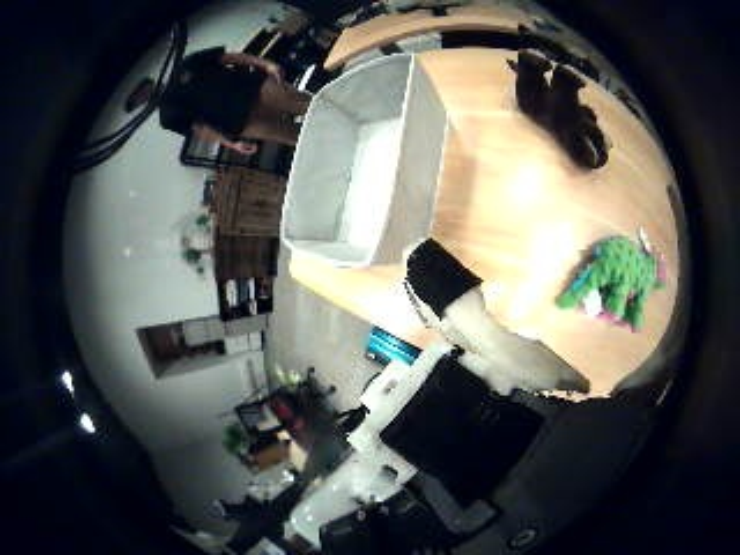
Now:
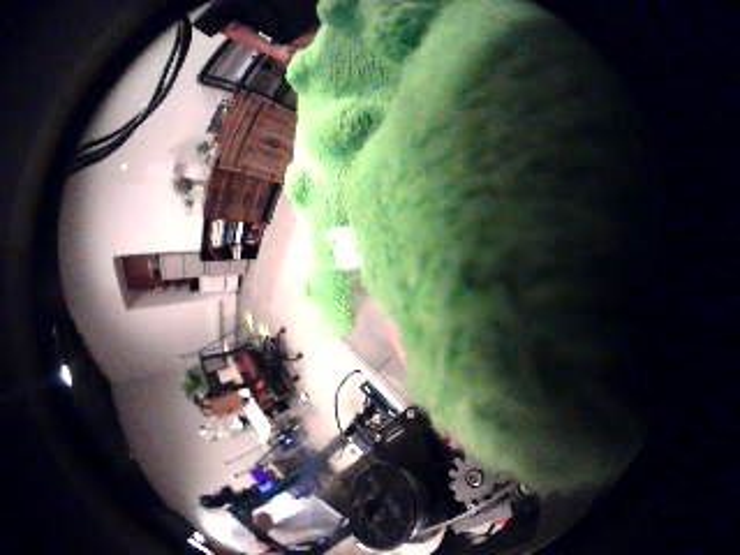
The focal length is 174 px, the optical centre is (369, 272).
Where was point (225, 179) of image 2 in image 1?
[228, 242]
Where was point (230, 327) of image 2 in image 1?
[262, 382]
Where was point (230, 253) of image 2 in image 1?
[247, 309]
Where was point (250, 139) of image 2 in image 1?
[241, 204]
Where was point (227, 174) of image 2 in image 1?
[229, 238]
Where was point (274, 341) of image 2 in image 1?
[306, 383]
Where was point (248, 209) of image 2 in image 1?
[254, 265]
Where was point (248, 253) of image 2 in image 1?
[264, 307]
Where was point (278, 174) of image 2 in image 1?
[272, 229]
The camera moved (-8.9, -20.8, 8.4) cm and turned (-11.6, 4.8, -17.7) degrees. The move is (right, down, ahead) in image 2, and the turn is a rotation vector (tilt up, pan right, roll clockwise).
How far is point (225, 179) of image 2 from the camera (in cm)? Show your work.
In image 1: (228, 242)
Lens distortion: too large to triangulate
Estimated depth ≈ 135.0 cm
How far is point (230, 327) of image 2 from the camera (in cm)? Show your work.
In image 1: (262, 382)
Lens distortion: too large to triangulate
Estimated depth ≈ 292.2 cm
